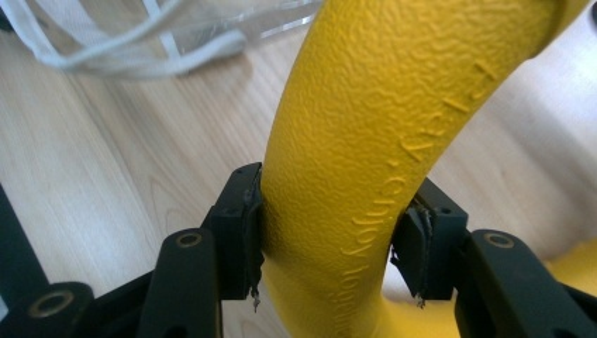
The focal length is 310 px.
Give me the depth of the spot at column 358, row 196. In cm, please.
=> 6.9
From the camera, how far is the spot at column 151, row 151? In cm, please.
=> 24.8
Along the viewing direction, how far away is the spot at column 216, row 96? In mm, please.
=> 258
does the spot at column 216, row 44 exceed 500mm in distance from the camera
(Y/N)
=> N
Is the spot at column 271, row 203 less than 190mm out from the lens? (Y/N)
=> Y
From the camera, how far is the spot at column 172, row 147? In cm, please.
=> 24.9
